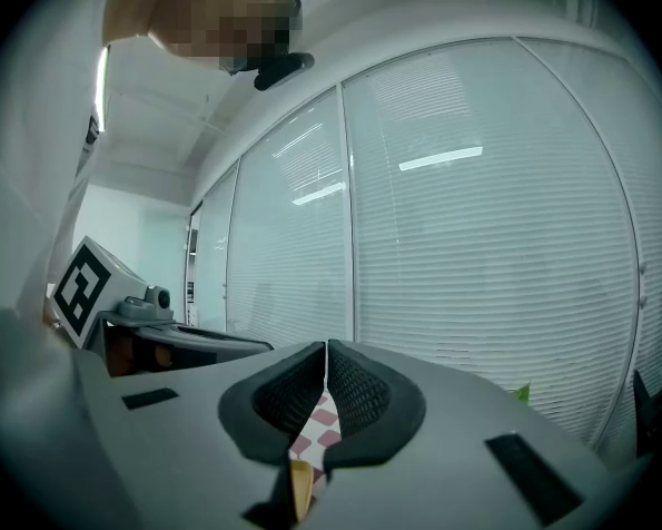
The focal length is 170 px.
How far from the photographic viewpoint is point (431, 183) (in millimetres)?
481

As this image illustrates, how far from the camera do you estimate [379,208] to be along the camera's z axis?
0.58 meters

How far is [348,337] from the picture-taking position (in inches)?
23.07

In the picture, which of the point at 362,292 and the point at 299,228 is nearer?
the point at 362,292

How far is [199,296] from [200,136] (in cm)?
243.9

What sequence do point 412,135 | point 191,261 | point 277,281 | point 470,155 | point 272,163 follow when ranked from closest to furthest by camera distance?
point 470,155 → point 412,135 → point 277,281 → point 272,163 → point 191,261

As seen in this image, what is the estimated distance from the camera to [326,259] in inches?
27.61

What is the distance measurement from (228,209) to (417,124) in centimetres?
150.4

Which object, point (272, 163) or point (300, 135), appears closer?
point (300, 135)

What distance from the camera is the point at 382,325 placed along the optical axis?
55.3 centimetres

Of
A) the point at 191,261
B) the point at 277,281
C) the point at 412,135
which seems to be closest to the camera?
the point at 412,135

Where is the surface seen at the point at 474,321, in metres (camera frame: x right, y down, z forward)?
(0.415, 0.167, 0.390)

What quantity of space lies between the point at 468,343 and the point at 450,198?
0.45 m

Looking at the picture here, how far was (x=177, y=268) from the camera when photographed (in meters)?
2.20

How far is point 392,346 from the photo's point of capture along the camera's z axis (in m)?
0.53

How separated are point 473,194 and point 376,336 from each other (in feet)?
1.87

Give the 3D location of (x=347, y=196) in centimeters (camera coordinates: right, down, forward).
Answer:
(6.8, -27.6, 64.3)

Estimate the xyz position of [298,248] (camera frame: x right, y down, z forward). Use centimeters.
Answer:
(-15.5, -7.7, 79.5)

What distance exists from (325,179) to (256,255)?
0.62 m

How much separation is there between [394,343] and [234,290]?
3.612 ft

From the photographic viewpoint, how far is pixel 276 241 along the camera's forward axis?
895mm

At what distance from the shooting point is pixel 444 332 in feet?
1.43

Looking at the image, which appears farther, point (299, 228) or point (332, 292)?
point (299, 228)
